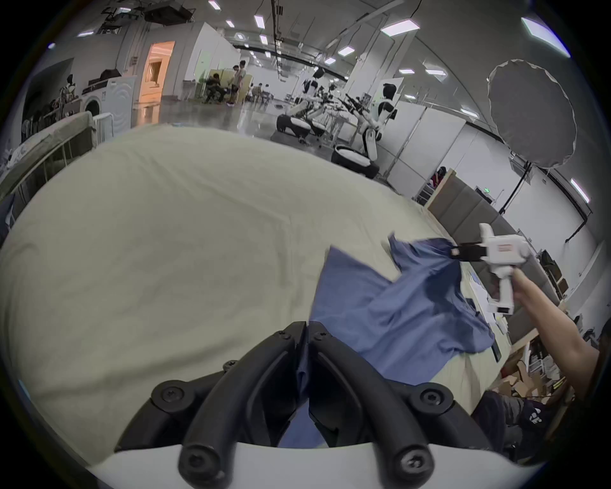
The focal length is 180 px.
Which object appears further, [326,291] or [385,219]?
[385,219]

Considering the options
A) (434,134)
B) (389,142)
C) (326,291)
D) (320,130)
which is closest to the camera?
(326,291)

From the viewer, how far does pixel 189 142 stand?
1.743 feet

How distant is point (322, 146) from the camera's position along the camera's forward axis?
136.64 inches

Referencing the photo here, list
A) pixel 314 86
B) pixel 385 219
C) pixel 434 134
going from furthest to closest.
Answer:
pixel 314 86, pixel 434 134, pixel 385 219

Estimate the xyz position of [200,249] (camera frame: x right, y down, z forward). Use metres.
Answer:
(-0.170, 0.006, 0.260)

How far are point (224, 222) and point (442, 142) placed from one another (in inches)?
125.21

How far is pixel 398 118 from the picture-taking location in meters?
2.923

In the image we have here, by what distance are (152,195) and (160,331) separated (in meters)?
0.299

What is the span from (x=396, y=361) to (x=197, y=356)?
0.259 m

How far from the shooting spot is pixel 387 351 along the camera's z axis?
0.211 meters

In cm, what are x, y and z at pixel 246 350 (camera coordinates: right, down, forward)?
(-7.1, 12.7, 18.7)

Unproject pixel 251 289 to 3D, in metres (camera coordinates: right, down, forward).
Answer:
(-0.079, 0.064, 0.251)

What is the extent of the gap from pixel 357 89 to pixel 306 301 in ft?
20.858

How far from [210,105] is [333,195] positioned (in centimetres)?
625.9

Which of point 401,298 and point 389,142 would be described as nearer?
point 401,298

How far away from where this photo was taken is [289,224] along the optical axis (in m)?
0.391

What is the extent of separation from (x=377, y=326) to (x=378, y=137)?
279.7 cm

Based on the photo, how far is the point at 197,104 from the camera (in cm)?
378.2

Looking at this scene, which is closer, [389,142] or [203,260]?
[203,260]

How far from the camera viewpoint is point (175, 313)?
0.179 meters

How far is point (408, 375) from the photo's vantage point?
190 millimetres

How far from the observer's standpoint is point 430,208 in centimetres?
113.4
